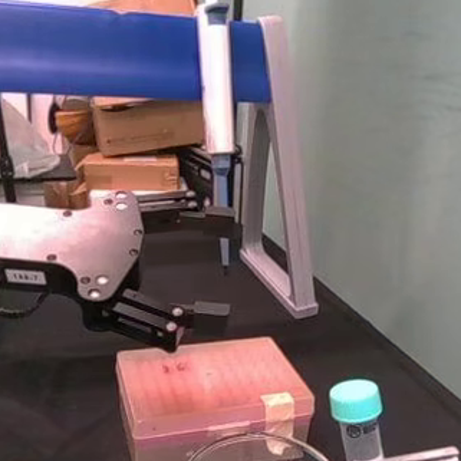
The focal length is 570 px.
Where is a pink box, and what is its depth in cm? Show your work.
Pixel: (187, 398)
Edges: (124, 423), (307, 386)
Span in the image = sqrt((307 - 124)^2 + (423 - 386)^2) = 187 px
Real span ≈ 11.9 cm
Depth = focal length * real span / span in the image = 570 * 11.9 / 187 = 36.3 cm
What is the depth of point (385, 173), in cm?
110.9
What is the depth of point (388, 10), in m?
1.042
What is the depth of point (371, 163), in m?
1.147
